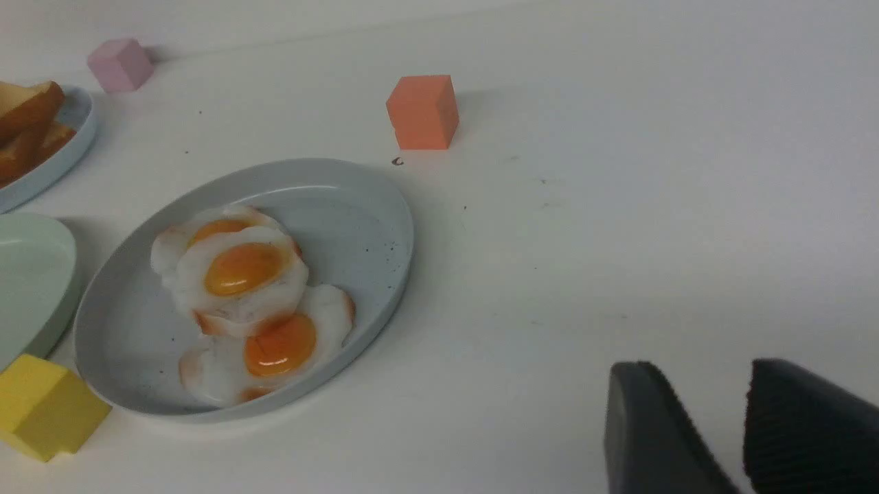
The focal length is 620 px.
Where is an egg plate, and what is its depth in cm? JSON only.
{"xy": [357, 226], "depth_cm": 36.7}
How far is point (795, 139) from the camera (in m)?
0.348
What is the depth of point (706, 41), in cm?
43.7
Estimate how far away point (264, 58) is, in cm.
56.3
